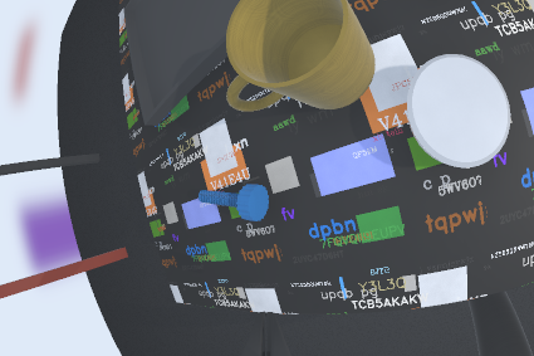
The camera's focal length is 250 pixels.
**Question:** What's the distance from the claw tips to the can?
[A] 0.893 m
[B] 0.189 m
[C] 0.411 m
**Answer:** [B]

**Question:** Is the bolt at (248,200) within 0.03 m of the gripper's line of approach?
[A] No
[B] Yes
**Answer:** [A]

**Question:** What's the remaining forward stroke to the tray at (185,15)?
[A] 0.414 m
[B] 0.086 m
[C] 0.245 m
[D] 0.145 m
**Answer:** [C]

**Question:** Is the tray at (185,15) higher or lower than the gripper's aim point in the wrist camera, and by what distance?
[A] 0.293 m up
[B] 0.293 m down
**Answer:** [A]

